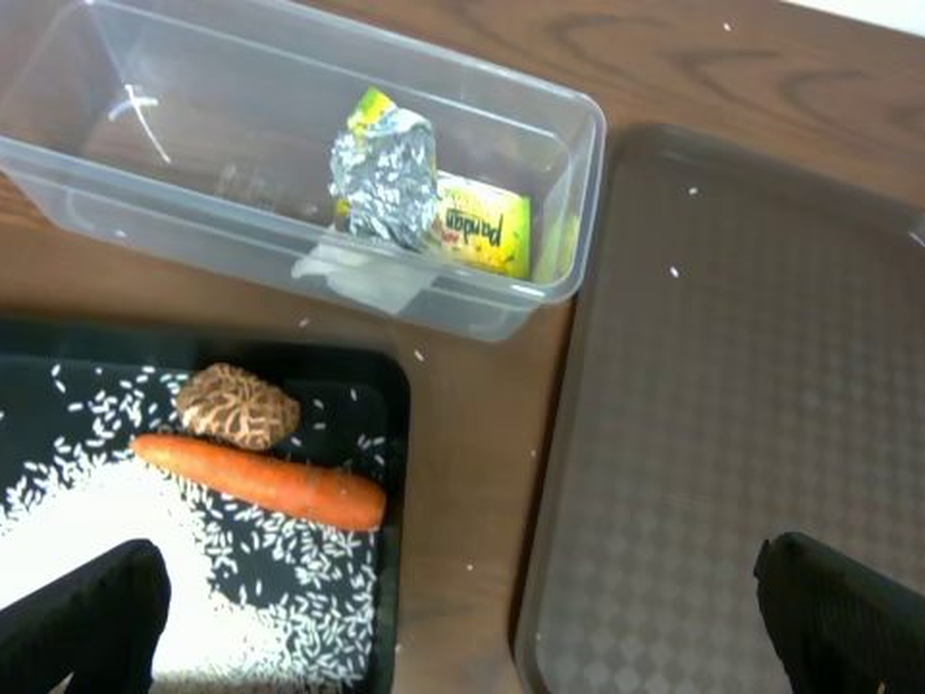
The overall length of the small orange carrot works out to 13.7 centimetres.
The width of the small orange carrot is 2.5 centimetres.
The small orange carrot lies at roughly 32.2 centimetres from the camera.
